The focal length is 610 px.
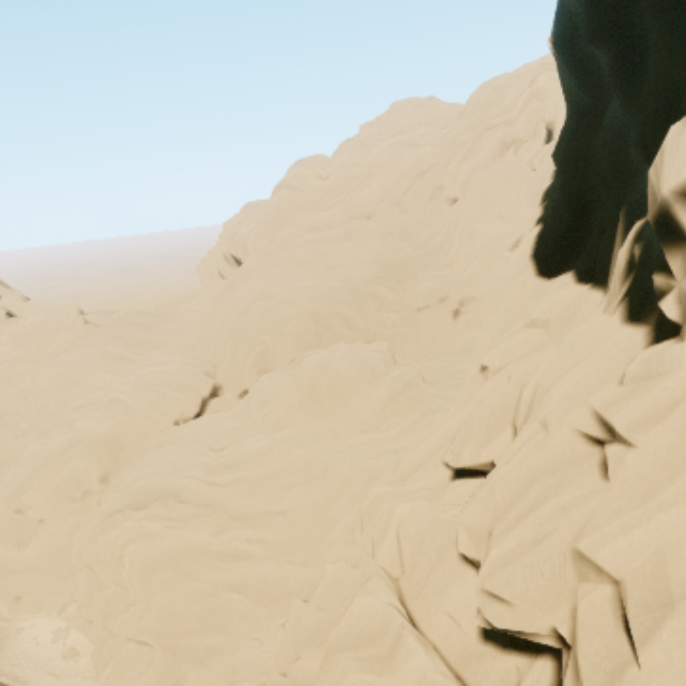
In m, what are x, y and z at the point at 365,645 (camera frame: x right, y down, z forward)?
(0.28, 4.29, 8.47)

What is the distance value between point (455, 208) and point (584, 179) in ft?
87.6

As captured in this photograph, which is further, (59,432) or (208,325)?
(208,325)

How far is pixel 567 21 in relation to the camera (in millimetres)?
11844

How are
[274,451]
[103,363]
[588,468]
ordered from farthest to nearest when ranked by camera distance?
[103,363] > [274,451] > [588,468]

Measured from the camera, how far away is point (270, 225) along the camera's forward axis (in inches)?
1741

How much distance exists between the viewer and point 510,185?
36.9 metres

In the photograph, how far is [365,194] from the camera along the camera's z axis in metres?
42.2

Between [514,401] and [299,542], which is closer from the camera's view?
[514,401]

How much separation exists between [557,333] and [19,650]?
111 ft

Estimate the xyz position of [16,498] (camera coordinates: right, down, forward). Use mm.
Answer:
(-20357, 9690, 34730)

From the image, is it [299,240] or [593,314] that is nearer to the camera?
[593,314]

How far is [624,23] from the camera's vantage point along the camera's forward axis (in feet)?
31.1

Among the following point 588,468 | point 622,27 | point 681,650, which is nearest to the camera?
point 681,650

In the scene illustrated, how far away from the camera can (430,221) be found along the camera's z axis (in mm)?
40938

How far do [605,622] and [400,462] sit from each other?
28.7 feet

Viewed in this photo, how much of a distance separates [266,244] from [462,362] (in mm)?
18422

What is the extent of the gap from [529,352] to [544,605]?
6.64 meters

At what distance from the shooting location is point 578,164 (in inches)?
523

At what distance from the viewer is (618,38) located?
9.75 m

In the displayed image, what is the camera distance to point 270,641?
24.0 m

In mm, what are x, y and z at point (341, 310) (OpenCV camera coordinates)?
(-366, -1854, 37273)

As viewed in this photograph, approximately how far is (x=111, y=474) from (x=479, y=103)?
110 ft
